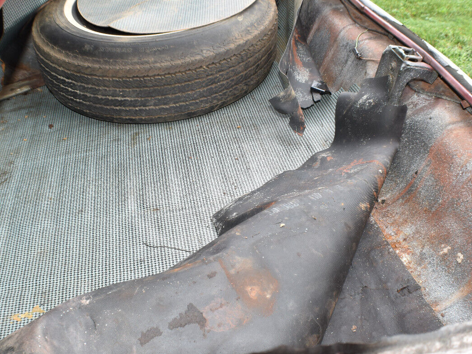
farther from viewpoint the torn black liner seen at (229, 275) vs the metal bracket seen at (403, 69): metal bracket
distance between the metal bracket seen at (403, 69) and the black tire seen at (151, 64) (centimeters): 63.4
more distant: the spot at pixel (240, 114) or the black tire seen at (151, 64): spot at pixel (240, 114)
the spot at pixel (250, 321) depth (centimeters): 71.5
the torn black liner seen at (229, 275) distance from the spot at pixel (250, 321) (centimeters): 8.8
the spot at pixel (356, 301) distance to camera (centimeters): 91.7
